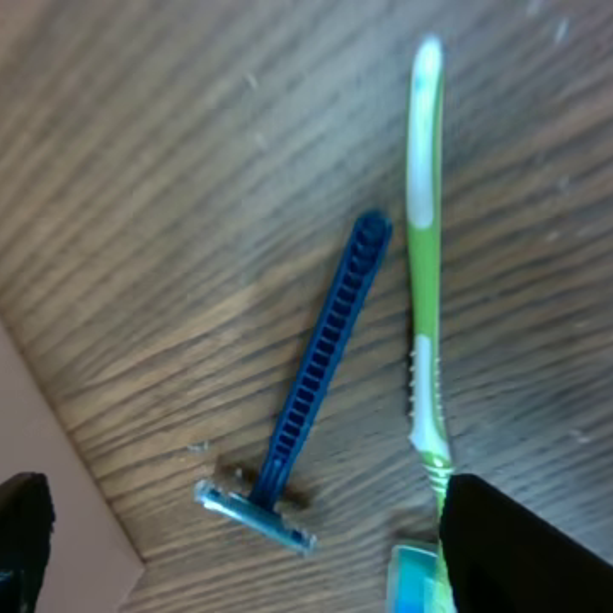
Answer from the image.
Give the distance from the end effector fingertips to the toothbrush.
=> Approximately 101 mm
How far is the blue ribbed handle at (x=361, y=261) from the end effector fingertips?
=> Approximately 94 mm
